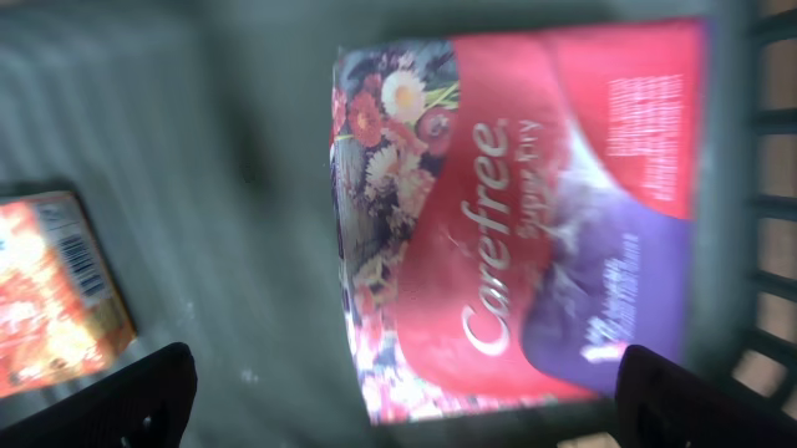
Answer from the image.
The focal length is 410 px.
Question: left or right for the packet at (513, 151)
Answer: Right

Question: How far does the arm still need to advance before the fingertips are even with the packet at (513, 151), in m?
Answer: 0.045 meters

